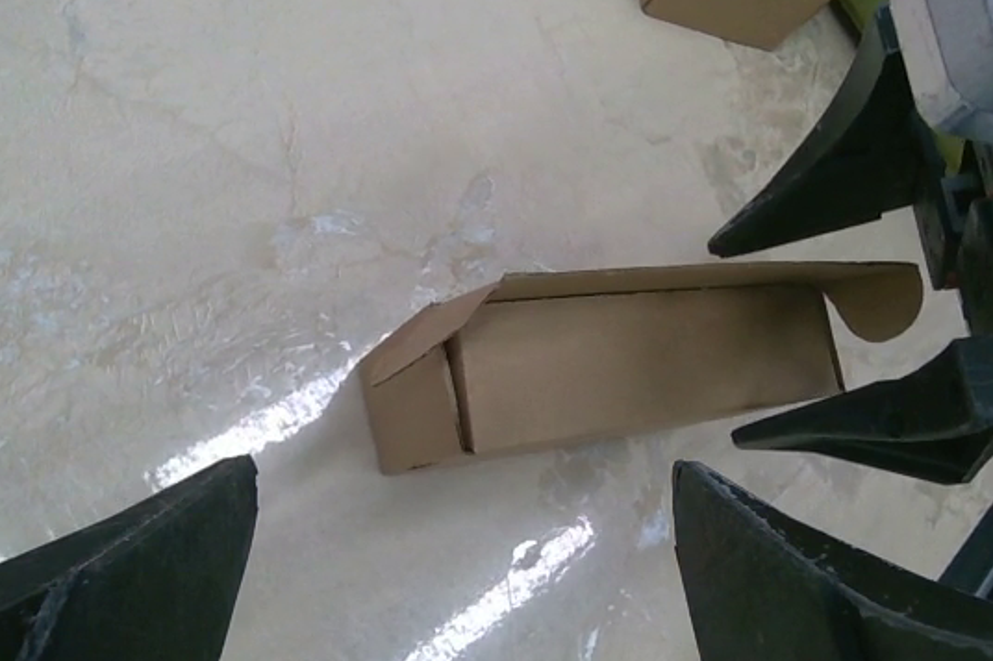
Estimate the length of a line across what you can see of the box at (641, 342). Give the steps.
Physical span ≈ 22.7 cm
Edge pixels: (363, 388), (921, 297)
Span in pixels = √((921 - 363)² + (388 - 297)²) = 565 px
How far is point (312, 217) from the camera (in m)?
0.326
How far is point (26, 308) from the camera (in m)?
0.269
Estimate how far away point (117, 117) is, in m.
0.302
